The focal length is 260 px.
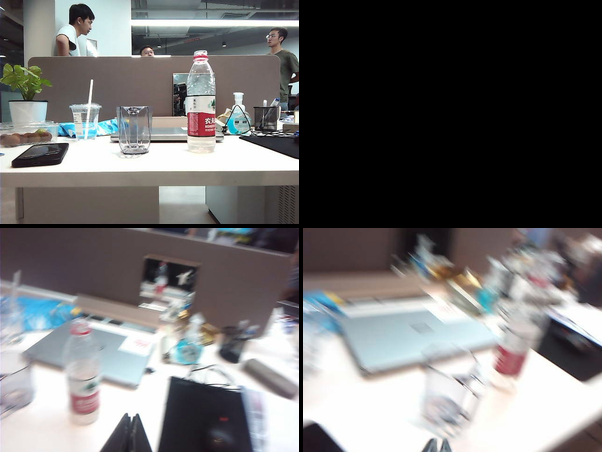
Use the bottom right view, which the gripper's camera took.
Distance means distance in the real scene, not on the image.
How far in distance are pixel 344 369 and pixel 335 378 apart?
2.7 centimetres

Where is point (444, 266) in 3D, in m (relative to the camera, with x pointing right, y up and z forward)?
(-0.028, 0.263, 0.941)

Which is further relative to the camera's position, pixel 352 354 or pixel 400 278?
pixel 400 278

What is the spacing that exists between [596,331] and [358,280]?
0.732m

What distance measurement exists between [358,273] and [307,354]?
440 millimetres

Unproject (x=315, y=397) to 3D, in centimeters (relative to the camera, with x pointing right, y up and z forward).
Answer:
(-20.8, -8.8, 40.8)

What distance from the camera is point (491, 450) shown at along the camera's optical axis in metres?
0.370

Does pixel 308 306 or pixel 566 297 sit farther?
pixel 566 297

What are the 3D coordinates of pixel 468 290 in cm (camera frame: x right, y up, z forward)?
(5.3, 16.1, 85.2)

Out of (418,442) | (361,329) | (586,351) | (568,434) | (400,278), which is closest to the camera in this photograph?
(418,442)

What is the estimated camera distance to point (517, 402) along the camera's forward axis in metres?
0.469

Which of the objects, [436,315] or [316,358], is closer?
[316,358]

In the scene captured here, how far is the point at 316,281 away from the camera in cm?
72.2

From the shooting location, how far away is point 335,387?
0.434 m

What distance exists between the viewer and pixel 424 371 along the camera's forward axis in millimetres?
504

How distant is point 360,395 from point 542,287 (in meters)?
0.334

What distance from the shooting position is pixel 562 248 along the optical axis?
3.786 ft

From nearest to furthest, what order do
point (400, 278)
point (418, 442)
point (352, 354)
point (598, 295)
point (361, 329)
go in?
point (418, 442) < point (352, 354) < point (361, 329) < point (400, 278) < point (598, 295)

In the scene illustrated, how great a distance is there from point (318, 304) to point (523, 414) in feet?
1.610

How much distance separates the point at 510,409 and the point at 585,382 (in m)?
0.215

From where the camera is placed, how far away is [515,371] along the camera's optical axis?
0.473m

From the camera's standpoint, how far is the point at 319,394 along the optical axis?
41.6cm

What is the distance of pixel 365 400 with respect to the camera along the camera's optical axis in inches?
16.47
